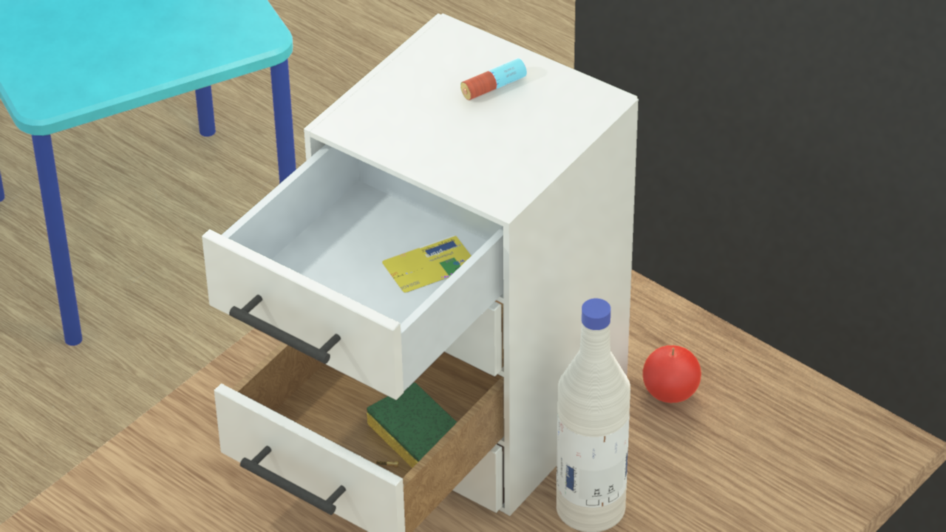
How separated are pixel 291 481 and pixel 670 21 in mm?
859

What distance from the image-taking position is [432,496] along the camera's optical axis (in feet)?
9.050

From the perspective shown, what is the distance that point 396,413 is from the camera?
2837 millimetres

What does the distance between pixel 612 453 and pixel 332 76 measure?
198.1 cm

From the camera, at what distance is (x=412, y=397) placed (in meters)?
2.854

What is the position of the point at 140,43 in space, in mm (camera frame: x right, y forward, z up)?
(-501, 4019, 335)

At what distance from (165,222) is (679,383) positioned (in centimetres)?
160.7

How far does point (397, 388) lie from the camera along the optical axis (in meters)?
2.587

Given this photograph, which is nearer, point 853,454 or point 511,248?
point 511,248

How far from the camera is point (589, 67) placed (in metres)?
3.457

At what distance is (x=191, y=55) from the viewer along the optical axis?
399.6cm

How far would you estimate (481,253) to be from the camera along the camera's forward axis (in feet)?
8.640

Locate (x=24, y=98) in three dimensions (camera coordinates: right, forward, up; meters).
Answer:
(-0.661, 3.926, 0.247)

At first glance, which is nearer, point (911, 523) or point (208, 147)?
point (911, 523)

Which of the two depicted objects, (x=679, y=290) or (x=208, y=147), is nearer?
(x=679, y=290)

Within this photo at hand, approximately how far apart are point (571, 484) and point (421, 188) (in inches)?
15.52

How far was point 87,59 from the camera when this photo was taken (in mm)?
3993
